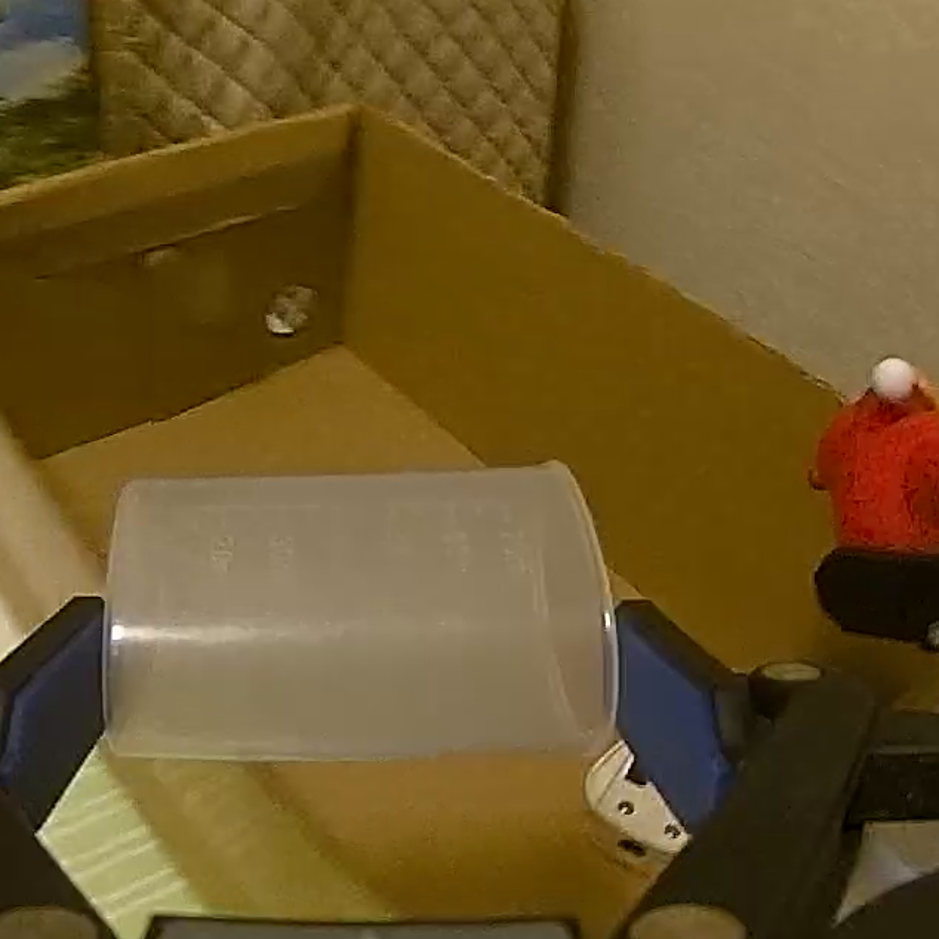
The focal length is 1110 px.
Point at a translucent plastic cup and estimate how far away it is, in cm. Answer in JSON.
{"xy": [288, 618], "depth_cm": 13.9}
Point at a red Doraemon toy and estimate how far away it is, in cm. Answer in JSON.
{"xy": [913, 477], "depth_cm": 20.2}
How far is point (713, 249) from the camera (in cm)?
90.5
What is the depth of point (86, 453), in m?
0.459
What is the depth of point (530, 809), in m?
0.330
